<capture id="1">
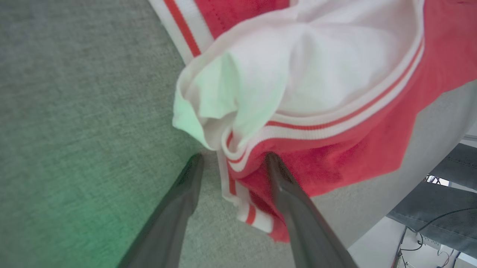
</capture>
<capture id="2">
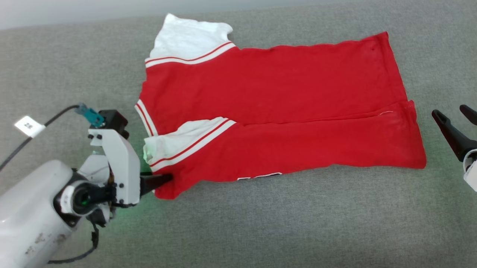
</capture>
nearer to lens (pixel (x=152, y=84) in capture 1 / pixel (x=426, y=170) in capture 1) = pixel (x=152, y=84) in capture 1
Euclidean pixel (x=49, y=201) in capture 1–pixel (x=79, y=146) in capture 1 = 1 in
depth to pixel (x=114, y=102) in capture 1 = 3 in
